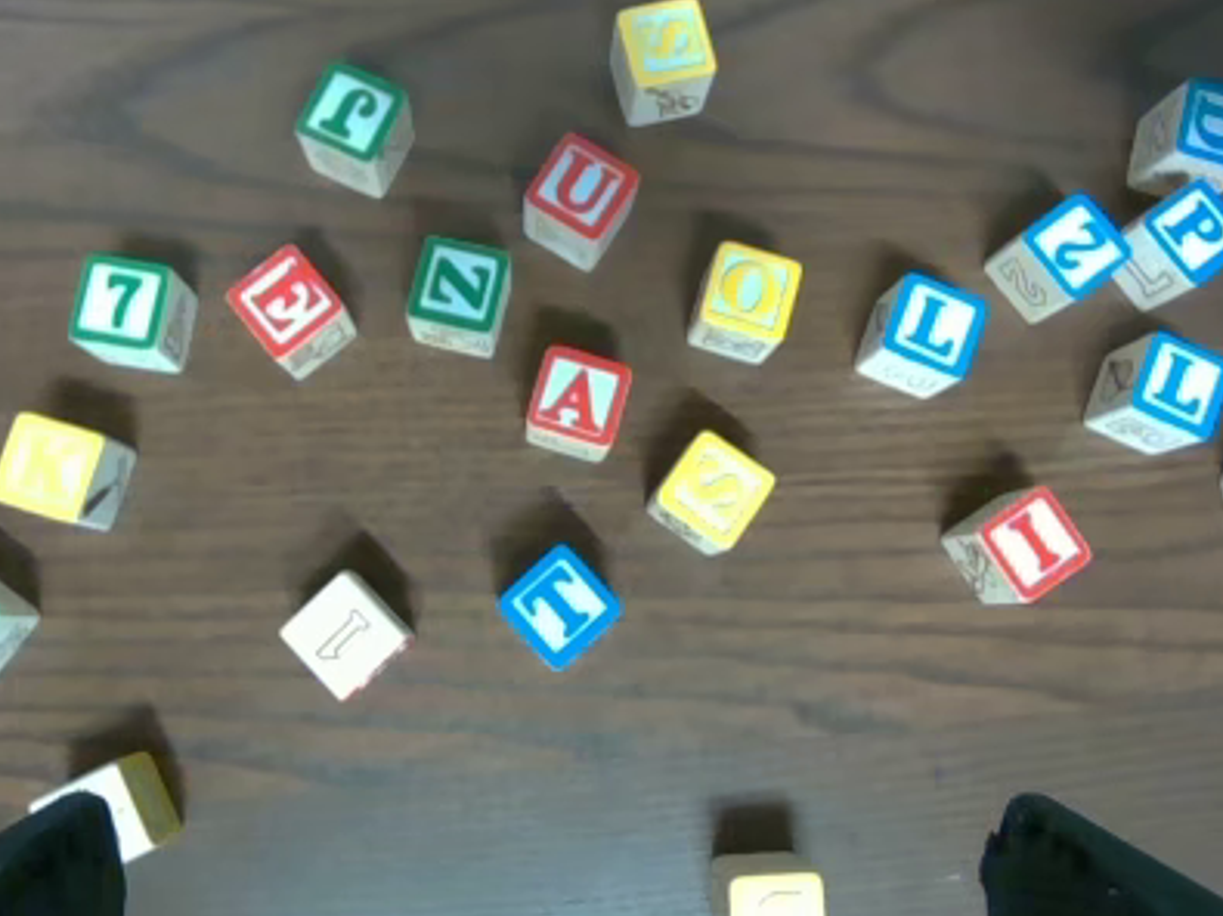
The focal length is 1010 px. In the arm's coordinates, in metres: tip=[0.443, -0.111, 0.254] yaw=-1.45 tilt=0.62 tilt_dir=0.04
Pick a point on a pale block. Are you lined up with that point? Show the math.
Pale block: pixel (342, 632)
Where the gripper would land if lowered straight down: (501, 716)
Gap right in the picture: about -0.051 m
Gap up in the picture: about 0.027 m
Picture right, in the arm's axes = (cos(yaw), sin(yaw)) = (cos(-1.45), sin(-1.45)) = (0.121, -0.993)
Picture up, in the arm's axes = (-sin(yaw), cos(yaw)) = (0.993, 0.121)
Move = gap right * picture right + gap up * picture up = -0.051 * (0.121, -0.993) + 0.027 * (0.993, 0.121) = (0.021, 0.054) m
Target = tip + move = (0.443, -0.111) + (0.021, 0.054) = (0.464, -0.057) m
Distance to move = sqrt(0.021^2 + 0.054^2) = 0.058 m
Lined up (within 0.02 m)? 0.058 >= 0.02, so no
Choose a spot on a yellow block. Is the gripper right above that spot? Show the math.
Yellow block: pixel (47, 468)
Where the gripper would land if lowered straight down: (501, 716)
Gap right in the picture: about -0.149 m
Gap up in the picture: about 0.079 m
Picture right, in the arm's axes = (cos(yaw), sin(yaw)) = (cos(-1.45), sin(-1.45)) = (0.121, -0.993)
Picture up, in the arm's axes = (-sin(yaw), cos(yaw)) = (0.993, 0.121)
Move = gap right * picture right + gap up * picture up = -0.149 * (0.121, -0.993) + 0.079 * (0.993, 0.121) = (0.060, 0.158) m
Target = tip + move = (0.443, -0.111) + (0.060, 0.158) = (0.503, 0.047) m
Distance to move = sqrt(0.060^2 + 0.158^2) = 0.169 m
Lined up (within 0.02 m)? 0.169 >= 0.02, so no
